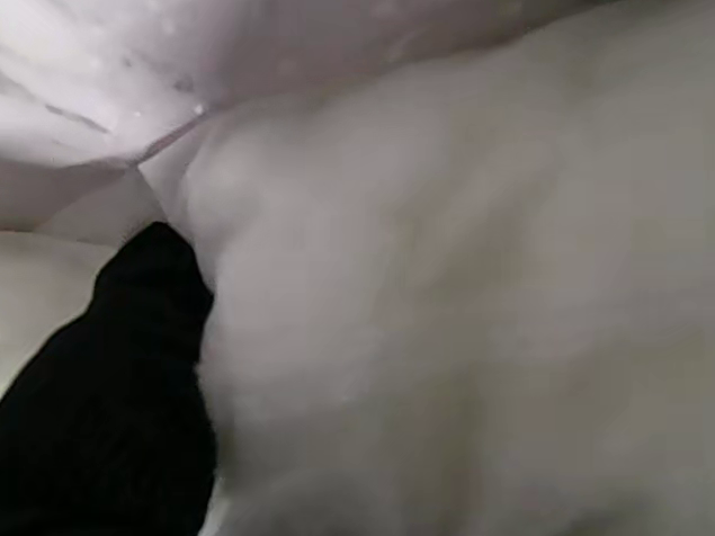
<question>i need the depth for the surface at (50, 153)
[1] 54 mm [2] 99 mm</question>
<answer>2</answer>
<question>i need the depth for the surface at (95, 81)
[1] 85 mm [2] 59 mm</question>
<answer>1</answer>
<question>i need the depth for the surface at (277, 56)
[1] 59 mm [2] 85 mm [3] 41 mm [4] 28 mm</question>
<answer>2</answer>
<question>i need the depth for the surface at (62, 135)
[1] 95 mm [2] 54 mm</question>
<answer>1</answer>
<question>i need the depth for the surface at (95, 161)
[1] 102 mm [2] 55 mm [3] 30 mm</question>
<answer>1</answer>
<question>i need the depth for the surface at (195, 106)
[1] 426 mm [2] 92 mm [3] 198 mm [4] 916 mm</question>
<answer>2</answer>
